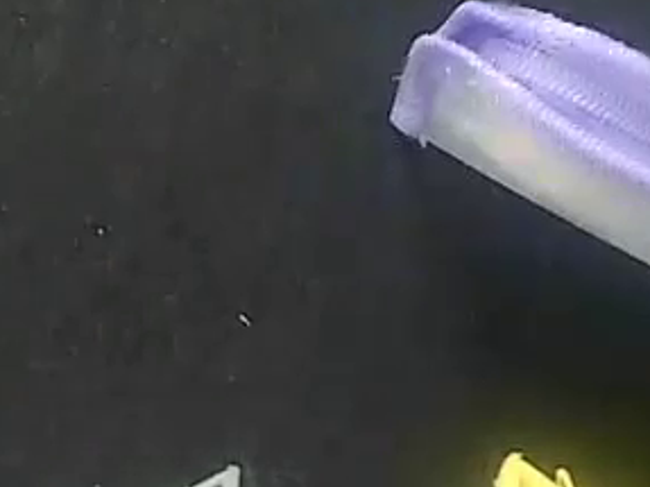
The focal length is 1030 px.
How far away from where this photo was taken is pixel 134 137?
0.947 feet

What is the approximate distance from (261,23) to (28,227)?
0.086 meters

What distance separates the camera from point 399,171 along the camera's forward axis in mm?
298

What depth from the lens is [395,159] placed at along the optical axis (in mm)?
298

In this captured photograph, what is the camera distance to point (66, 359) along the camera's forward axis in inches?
10.89

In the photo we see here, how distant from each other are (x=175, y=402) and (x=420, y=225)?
0.085m

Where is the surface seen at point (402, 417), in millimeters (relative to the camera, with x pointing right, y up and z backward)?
(22, -49, -287)

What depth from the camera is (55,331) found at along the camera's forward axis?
0.277 m

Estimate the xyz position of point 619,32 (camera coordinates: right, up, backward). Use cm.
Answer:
(8.9, 6.3, -31.5)

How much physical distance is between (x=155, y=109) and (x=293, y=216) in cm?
4.8

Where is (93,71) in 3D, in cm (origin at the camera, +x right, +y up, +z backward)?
(-6.3, 4.7, -29.0)

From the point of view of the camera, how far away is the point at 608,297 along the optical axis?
0.301 metres

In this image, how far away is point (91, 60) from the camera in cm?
29.1

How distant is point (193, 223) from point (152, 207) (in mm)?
12

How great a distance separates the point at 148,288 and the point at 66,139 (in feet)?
0.151

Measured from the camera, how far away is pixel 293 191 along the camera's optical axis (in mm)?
293

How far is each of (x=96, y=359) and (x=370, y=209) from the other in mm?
86

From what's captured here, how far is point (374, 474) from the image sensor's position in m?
0.283
